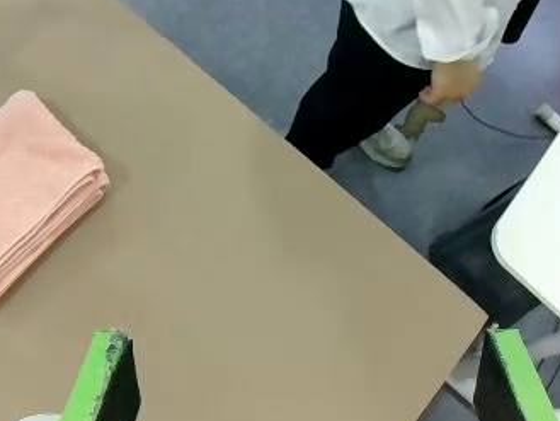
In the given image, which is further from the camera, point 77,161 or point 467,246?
point 467,246

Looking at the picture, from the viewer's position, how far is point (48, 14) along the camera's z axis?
90.3 cm

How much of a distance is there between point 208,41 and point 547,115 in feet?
4.030

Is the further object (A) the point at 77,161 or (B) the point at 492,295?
(B) the point at 492,295

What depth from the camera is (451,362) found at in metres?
0.808

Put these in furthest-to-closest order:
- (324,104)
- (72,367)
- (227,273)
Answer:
1. (324,104)
2. (227,273)
3. (72,367)

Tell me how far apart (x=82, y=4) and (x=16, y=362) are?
0.562 meters

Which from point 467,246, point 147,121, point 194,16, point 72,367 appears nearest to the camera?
point 72,367

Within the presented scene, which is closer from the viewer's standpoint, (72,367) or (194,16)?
(72,367)

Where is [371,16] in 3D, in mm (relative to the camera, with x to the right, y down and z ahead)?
(144, -303, 920)

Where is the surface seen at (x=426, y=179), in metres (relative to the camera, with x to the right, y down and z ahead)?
(0.467, -0.096, 1.919)

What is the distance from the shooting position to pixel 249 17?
2026 mm

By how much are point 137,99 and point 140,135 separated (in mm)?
60

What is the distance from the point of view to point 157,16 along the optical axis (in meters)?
1.973

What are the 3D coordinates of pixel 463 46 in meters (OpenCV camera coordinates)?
(0.244, -0.216, 0.770)

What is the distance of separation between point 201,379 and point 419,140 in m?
1.406

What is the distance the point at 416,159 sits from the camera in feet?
6.363

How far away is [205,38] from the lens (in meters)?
1.973

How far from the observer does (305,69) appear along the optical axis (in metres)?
1.987

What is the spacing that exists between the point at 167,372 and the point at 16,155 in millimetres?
345

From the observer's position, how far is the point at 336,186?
868mm

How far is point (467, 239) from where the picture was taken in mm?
1669

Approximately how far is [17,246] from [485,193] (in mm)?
1579
